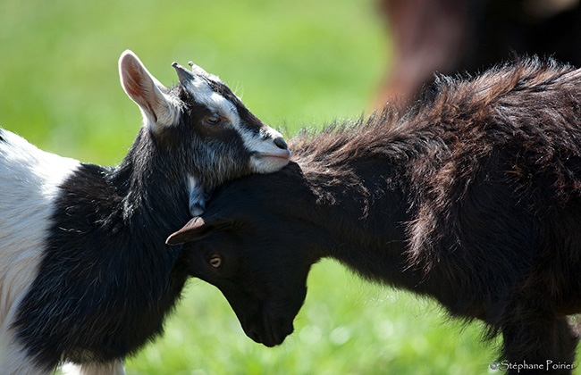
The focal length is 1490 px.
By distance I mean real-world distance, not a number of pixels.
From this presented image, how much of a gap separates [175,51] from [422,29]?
30.7ft

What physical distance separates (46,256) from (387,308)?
15.6 ft

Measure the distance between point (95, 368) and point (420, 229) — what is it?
1.85 metres

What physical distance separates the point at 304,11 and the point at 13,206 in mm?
23734

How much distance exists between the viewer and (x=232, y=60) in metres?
22.9

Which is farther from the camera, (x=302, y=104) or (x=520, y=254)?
(x=302, y=104)

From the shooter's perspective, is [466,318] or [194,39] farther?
[194,39]

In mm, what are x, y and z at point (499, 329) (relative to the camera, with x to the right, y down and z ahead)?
(899, 614, 6430)

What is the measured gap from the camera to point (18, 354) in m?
6.49

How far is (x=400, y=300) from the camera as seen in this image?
24.0ft

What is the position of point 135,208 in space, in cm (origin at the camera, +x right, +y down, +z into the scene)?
(-70, 9, 672)

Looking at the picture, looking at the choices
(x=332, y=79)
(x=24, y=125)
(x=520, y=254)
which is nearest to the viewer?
(x=520, y=254)

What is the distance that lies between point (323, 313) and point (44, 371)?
480 centimetres

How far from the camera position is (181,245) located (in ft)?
22.3

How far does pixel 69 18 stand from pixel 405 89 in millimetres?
12568

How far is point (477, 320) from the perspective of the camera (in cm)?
693

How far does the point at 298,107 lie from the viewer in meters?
19.5

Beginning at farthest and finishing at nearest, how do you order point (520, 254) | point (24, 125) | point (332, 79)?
point (332, 79)
point (24, 125)
point (520, 254)

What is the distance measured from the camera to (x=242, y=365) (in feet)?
30.6

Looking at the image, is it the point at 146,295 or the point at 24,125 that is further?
the point at 24,125

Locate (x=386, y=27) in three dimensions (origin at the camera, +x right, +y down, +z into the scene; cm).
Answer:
(107, -179, 1669)

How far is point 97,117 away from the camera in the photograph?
18781 millimetres

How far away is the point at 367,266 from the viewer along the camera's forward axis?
674 centimetres
